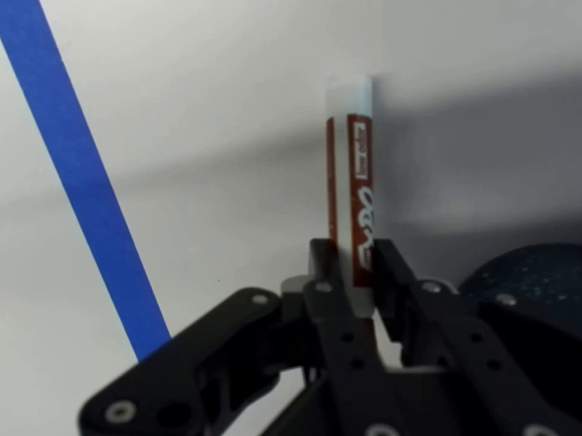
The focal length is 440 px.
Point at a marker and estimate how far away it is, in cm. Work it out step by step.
Position in the image: (348, 91)
Endpoints: (328, 196), (372, 196)
Size in the image = 372 - 328 = 44 px
Physical size ≈ 1.6 cm
Depth = focal length · physical size / size in the image = 440 · 1.6 / 44 = 16.0 cm
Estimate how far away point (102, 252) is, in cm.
22.0
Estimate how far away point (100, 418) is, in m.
0.079
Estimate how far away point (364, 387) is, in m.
0.081
